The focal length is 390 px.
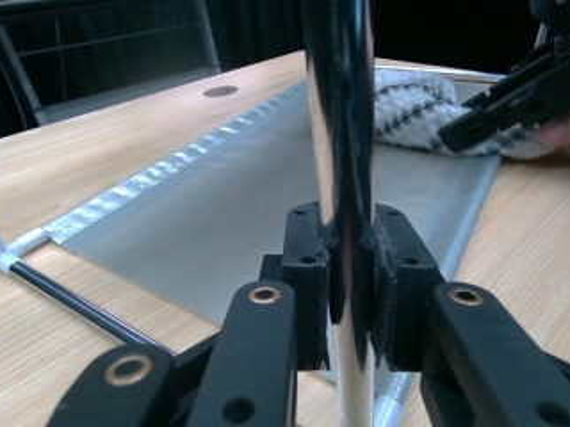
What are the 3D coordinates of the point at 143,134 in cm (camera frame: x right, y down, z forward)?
(-16.2, -9.2, 45.4)

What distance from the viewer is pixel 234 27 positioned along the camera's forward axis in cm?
210.0

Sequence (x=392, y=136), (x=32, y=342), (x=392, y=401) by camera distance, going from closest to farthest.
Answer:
(x=392, y=401)
(x=32, y=342)
(x=392, y=136)

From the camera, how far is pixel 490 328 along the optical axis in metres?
0.061

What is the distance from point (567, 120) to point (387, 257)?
24.9 centimetres

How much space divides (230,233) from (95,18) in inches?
66.74

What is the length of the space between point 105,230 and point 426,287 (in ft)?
0.882

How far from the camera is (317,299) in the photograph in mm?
78

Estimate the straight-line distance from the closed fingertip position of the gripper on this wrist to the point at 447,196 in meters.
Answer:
0.193

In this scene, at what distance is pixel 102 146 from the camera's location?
43.3cm

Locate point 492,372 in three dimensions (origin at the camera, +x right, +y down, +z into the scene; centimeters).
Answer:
(2.9, 2.2, 5.2)

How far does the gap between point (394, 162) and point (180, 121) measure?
0.899 feet

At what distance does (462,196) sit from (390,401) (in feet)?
0.565

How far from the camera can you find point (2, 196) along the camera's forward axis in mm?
359

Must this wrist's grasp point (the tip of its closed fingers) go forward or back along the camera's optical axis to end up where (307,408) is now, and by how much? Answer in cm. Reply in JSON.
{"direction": "forward", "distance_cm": 4.7}

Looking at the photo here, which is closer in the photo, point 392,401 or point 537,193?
point 392,401

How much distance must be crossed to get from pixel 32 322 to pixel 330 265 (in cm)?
21.0

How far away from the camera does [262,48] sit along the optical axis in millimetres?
2249

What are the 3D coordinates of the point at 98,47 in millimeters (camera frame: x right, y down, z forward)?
(-766, -688, 1629)

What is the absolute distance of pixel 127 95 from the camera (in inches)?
66.12

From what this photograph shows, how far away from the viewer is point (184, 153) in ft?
1.279

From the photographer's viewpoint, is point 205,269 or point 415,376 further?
point 205,269

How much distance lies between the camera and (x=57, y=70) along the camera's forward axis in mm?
1591

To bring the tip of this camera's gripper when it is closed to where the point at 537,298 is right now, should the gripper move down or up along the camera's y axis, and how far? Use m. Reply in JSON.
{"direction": "down", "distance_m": 0.036}

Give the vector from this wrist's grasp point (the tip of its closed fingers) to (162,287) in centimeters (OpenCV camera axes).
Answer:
(-8.7, 3.6, 12.0)

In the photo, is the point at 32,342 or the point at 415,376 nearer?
the point at 415,376

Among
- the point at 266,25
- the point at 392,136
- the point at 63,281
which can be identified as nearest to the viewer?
the point at 63,281
